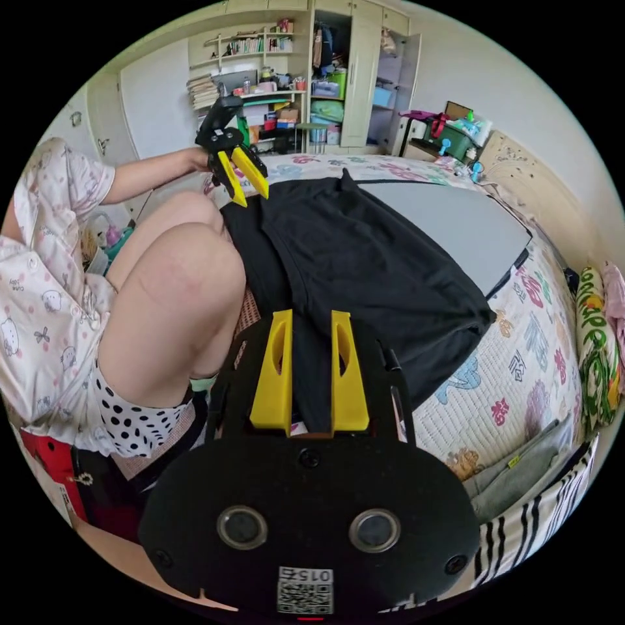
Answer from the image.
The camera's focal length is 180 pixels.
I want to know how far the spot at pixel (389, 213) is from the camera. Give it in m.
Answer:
0.457 metres
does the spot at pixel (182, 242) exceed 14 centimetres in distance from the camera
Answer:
yes
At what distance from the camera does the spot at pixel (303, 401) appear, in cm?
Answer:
24.5 centimetres
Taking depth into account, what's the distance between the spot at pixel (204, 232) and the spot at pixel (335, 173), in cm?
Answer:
68.8 centimetres
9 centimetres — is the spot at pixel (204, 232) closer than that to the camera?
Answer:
no
